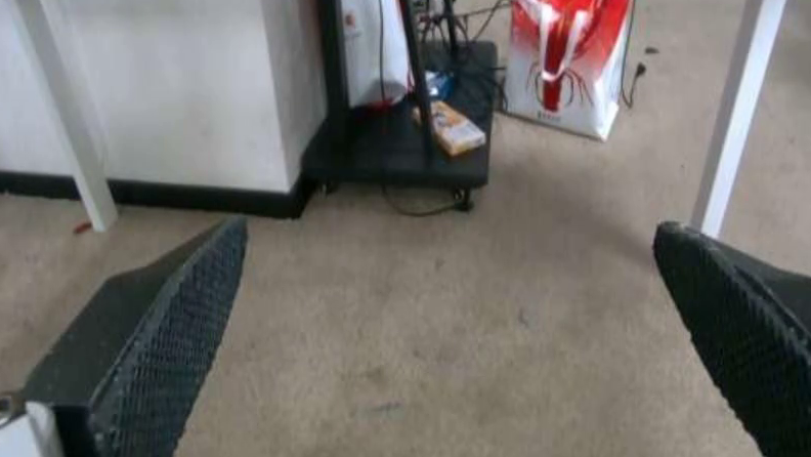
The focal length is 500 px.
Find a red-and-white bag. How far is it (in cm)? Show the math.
Location: (573, 10)
Edges: (511, 41), (624, 57)
Apparent span = √((624 - 511)² + (57 - 41)²) = 114 px
Physical span ≈ 27.2 cm
Distance = focal length × physical span / apparent span = 500 × 27.2 / 114 = 119.3 cm
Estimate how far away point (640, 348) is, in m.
0.786
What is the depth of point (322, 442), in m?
0.696
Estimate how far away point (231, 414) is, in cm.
73.5
